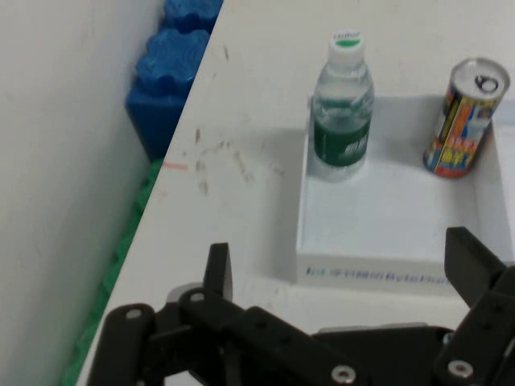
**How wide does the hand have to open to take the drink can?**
4.7 cm

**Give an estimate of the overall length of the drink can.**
13.7 cm

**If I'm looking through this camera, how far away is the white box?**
53.8 cm

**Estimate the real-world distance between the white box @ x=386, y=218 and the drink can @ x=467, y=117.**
13.4 cm

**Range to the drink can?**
47.4 cm

